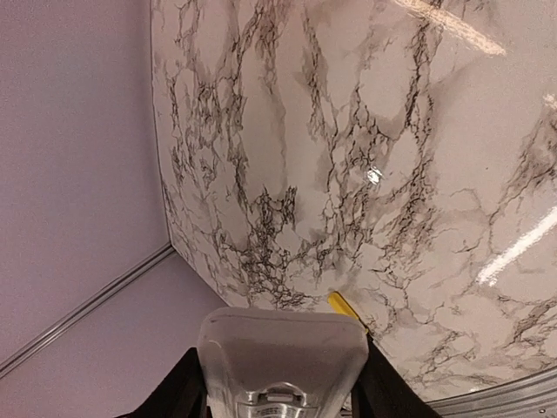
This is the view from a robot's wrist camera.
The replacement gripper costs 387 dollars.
Input: At what distance from the camera does the point seen at (282,353) appear in m?
Output: 0.072 metres
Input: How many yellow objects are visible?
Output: Just one.
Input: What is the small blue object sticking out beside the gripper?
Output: The small object sticking out beside the gripper is yellow, not blue.
Input: distance camera point (275,34)
Answer in m.
Output: 0.258 metres
Input: Which is at a greater distance from the camera, point (482,259) or point (204,293)?
Output: Point (204,293)
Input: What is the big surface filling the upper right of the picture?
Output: It is a glossy white marble-patterned surface with dark veins.
Input: Distance of point (511,285) relative to the point seen at (282,353) in m?
Output: 0.262 metres
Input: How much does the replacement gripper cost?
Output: 387 dollars.
